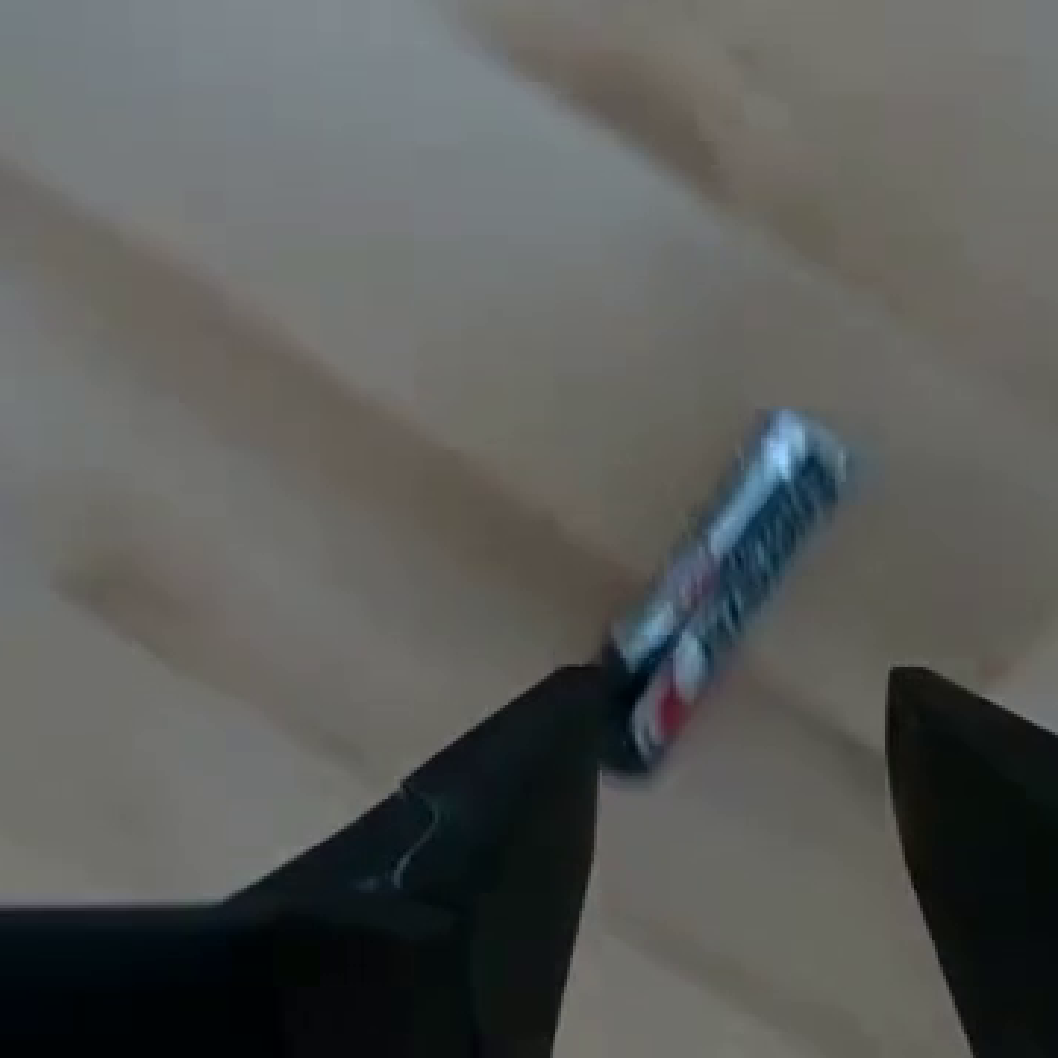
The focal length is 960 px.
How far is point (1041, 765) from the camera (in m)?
0.076
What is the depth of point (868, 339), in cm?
10.7
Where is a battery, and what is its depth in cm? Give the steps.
Position in the image: (671, 642)
Endpoints: (669, 565), (749, 620)
Size in pixels = √((749 − 669)² + (620 − 565)²) = 97 px
Real size ≈ 1.2 cm
Depth = focal length × real size / size in pixels = 960 × 1.2 / 97 = 11.9 cm
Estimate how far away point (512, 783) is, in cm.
7.3
